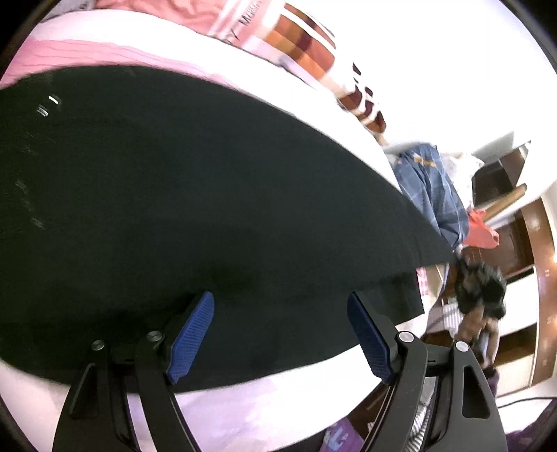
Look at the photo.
The surface at (142, 114) — depth?
1: 111 mm
2: 325 mm
3: 65 mm
4: 190 mm
Answer: 1
what is distance between the surface at (308, 79) and the surface at (389, 345)
1: 740 mm
2: 506 mm
Answer: 2
Distance between the surface at (258, 87) and the surface at (142, 114) please
1: 143 mm
2: 220 mm
Answer: 2
How far from the camera would you say the surface at (258, 87) is?
1: 145 mm
2: 268 mm
3: 43 mm
4: 79 mm
Answer: 2
Estimate how far from the lens the surface at (308, 79) is.
1: 384 mm
2: 39 mm
3: 84 mm
4: 179 mm
Answer: 1
depth from camera for the surface at (394, 344)
1: 64 mm
2: 120 mm
3: 35 mm
4: 224 mm
Answer: 1
Is the surface at (205, 397) farther from the camera than the surface at (389, 345), or is it the other way around?
1: the surface at (389, 345)
2: the surface at (205, 397)
Answer: 2
I need the actual distance from the surface at (205, 397) to the surface at (282, 261), not the on-screen one.
1: 877 mm
2: 114 mm
3: 224 mm
4: 444 mm
Answer: 2
